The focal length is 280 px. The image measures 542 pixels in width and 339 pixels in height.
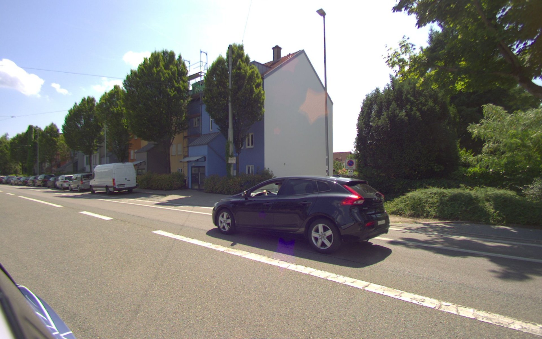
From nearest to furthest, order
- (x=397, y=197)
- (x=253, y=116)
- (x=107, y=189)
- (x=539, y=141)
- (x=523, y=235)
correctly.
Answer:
(x=397, y=197) → (x=523, y=235) → (x=539, y=141) → (x=253, y=116) → (x=107, y=189)

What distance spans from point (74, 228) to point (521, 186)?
53.5ft

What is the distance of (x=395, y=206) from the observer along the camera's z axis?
4.30 m

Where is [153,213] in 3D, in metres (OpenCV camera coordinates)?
(-4.39, 1.68, 10.88)

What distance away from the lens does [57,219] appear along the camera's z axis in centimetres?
942

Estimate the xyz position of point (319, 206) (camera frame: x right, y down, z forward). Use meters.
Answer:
(0.95, 0.66, 5.02)

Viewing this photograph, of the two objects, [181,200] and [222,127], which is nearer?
[181,200]

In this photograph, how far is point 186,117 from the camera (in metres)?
27.0

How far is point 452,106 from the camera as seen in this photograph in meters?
15.3

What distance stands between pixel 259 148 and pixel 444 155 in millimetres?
13493

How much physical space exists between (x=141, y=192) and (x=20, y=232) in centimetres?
1908

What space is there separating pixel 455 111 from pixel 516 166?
4.35m

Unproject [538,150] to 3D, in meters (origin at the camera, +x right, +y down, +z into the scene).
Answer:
(11.82, -0.75, 12.26)

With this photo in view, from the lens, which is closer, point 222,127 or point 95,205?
point 95,205

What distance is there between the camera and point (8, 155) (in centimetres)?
6885

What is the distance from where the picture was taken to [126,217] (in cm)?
955

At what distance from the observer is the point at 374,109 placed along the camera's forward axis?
50.5ft

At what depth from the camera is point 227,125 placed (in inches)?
842

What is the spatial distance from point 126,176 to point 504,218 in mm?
24424

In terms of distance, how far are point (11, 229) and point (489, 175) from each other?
57.6 feet

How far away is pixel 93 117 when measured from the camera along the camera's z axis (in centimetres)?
4153

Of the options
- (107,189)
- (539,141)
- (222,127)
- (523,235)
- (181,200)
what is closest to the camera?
(523,235)

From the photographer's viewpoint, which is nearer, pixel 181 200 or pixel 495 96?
pixel 181 200
